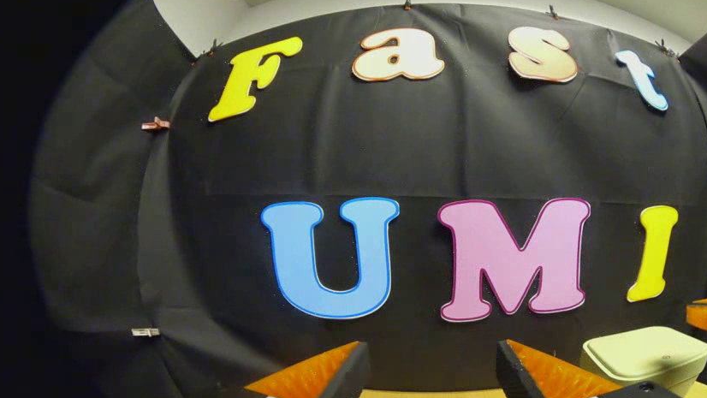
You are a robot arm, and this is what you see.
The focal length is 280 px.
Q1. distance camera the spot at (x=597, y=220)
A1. 0.453 m.

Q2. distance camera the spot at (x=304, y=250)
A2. 0.635 m.

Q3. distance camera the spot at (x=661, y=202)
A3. 0.384 m.

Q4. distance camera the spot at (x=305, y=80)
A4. 0.704 m.

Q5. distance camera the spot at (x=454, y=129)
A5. 0.579 m.

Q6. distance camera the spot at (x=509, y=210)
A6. 0.525 m.

